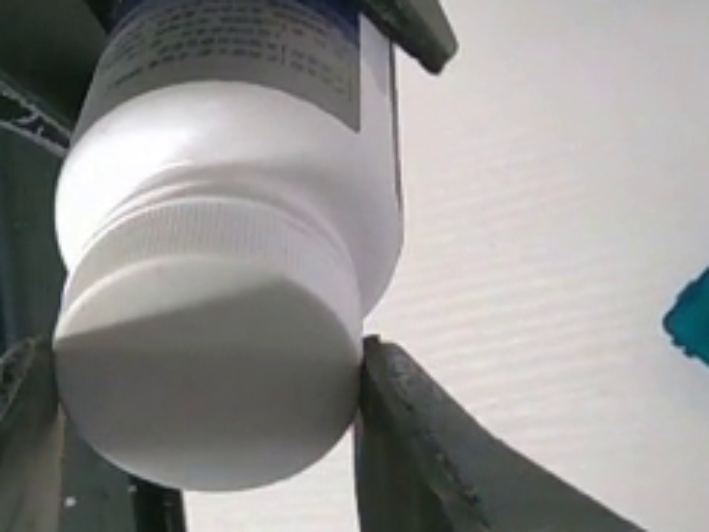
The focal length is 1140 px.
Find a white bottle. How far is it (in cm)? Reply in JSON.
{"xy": [231, 193], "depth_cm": 14.1}
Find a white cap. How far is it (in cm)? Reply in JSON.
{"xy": [213, 318], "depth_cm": 13.4}
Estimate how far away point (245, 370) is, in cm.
13.9
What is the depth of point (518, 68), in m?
0.399
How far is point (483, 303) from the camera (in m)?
0.397
